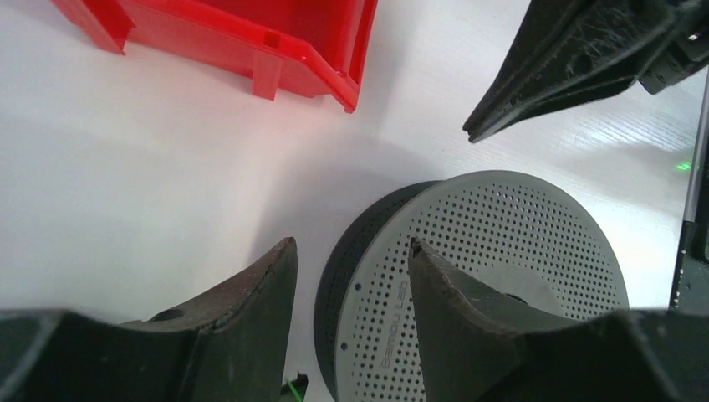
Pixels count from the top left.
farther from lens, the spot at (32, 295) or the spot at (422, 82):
The spot at (422, 82).
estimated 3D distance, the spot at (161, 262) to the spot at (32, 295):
0.07 meters.
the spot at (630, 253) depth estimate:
0.32 meters.
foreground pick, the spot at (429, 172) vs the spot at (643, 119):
The spot at (429, 172).
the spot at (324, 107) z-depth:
0.25 meters.
